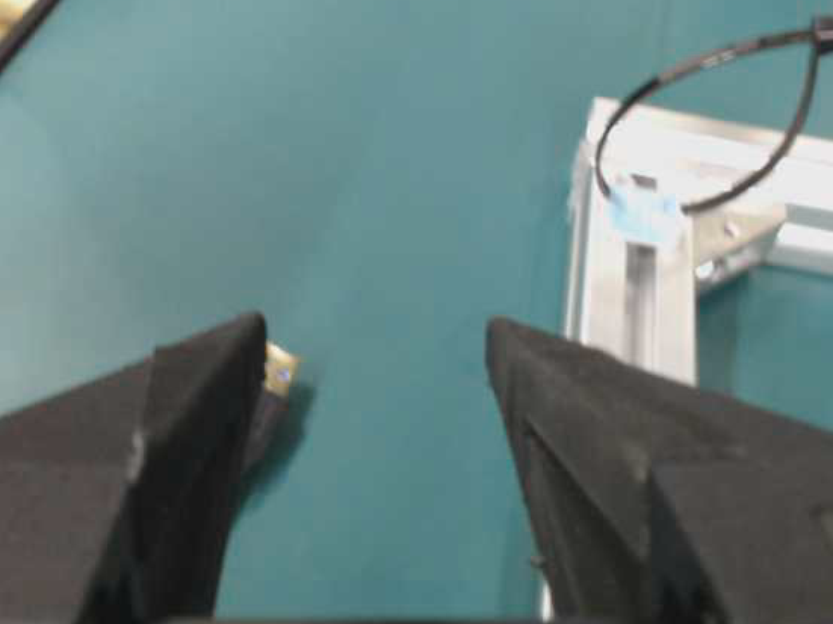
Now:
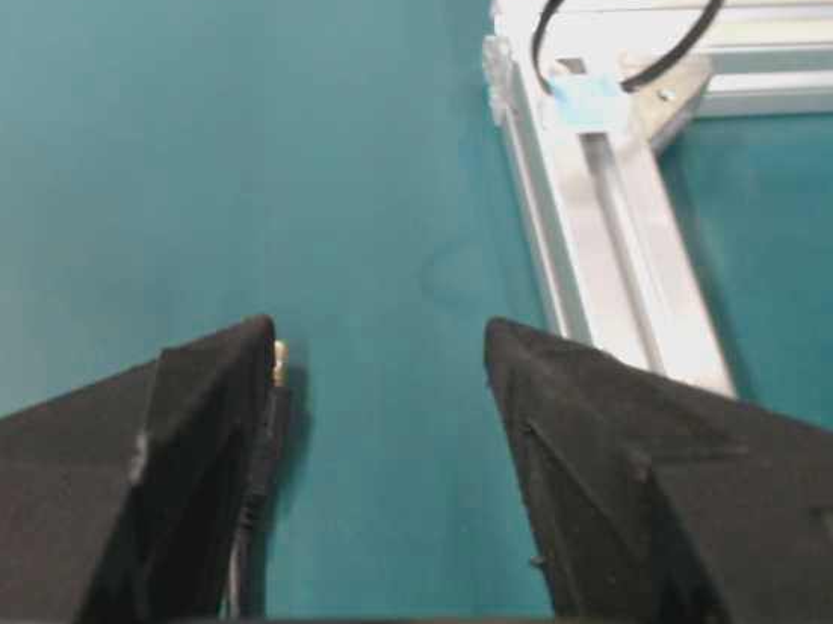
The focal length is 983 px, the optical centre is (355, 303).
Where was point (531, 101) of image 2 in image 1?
[592, 202]
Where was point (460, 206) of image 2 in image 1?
[507, 286]
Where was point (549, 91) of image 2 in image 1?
[608, 195]
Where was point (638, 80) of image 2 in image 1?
[699, 207]
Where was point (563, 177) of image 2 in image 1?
[598, 274]
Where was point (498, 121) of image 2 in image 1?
[569, 220]
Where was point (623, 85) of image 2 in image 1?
[684, 208]
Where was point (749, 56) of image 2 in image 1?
[825, 213]
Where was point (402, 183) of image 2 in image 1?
[461, 253]
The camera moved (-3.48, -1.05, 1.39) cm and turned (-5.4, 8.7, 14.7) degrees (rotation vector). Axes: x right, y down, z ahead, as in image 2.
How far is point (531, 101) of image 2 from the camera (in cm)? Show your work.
In image 1: (592, 202)
Lens distortion: small
Without the rotation = (592, 202) rotated by (5.4, -8.7, -14.7) degrees = (398, 73)
Parallax in x = 398 − 531 = -133 px
Pixels from centre = 398 − 355 = 43 px
Depth = (focal length × move right − pixels from centre × move ahead) / parallax = (983 × (-3.48) − 43 × 1.39) / (-133) = (-3420.84 − 59.77) / (-133) = -3480.61 / (-133) = 26.2 cm
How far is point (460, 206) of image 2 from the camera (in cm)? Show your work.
In image 1: (507, 286)
Lens distortion: small
Without the rotation = (507, 286) rotated by (5.4, -8.7, -14.7) degrees = (338, 175)
Parallax in x = 338 − 460 = -122 px
Pixels from centre = 338 − 355 = -17 px
Depth = (focal length × move right − pixels from centre × move ahead) / parallax = (983 × (-3.48) − (-17) × 1.39) / (-122) = (-3420.84 − (-23.63)) / (-122) = -3397.21 / (-122) = 27.8 cm
